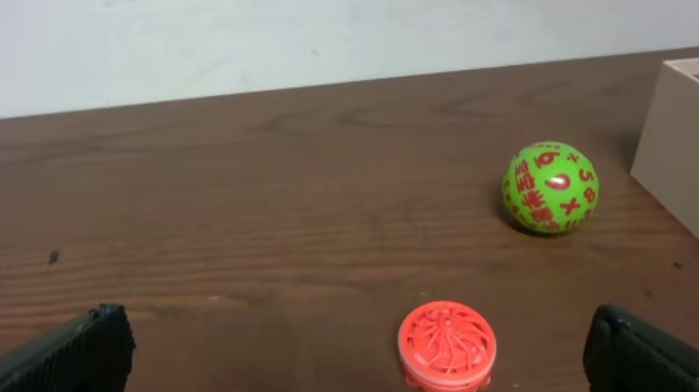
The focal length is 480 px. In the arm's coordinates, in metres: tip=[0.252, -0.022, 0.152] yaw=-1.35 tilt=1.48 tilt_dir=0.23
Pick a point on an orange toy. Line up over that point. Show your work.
Orange toy: at (446, 336)
Going straight down, the gripper lands: below the image
Gap right in the image ≈ 0.046 m
Gap up in the image ≈ 0.108 m
Image right, in the arm's axes = (cos(yaw), sin(yaw)) = (cos(-1.35), sin(-1.35)) = (0.219, -0.976)
Image up, in the arm's axes = (-sin(yaw), cos(yaw)) = (0.976, 0.219)
Move = gap right × image right + gap up × image up = 0.046 × (0.219, -0.976) + 0.108 × (0.976, 0.219) = (0.115, -0.021) m
Target = tip + move = (0.252, -0.022) + (0.115, -0.021) = (0.367, -0.043) m
Length of the move = √(0.115² + (-0.021)²) = 0.117 m
Lined up to begin with (within 0.02 m)? 0.117 ≥ 0.02, so no
